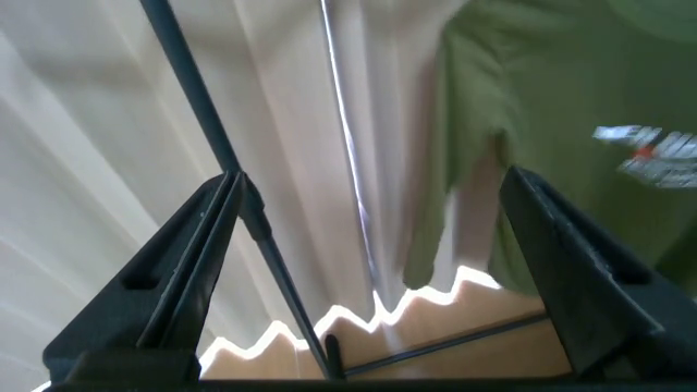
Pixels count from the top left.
(1) Find the depth of point <390, 83>. Measure in centimeters. Roughly is fine.
Solution: around 58 centimeters
(2) Point <570, 278>: less than 20 centimeters from camera? True or false?
Solution: true
(3) Say the depth of point <424, 317>. Measure in centimeters. Roughly is fine.
Solution: around 110 centimeters
(4) Is it point <563, 129> or point <133, 191> that's farther from the camera?
Solution: point <133, 191>
(5) Point <658, 232> — depth? Measure in centimeters. Roughly is fine.
Solution: around 42 centimeters
(6) How far away does point <511, 152> sit from the point where this was shot? Measure in centimeters. Roughly is fine.
Solution: around 47 centimeters
